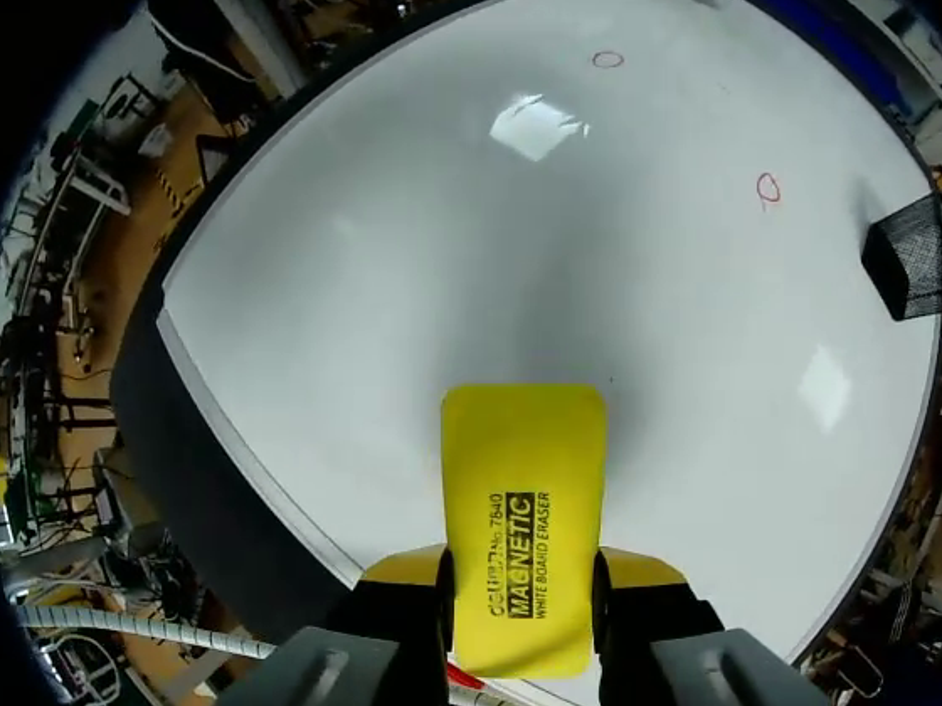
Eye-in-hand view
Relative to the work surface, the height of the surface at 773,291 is zero centimetres.
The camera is seventeen centimetres above the work surface.
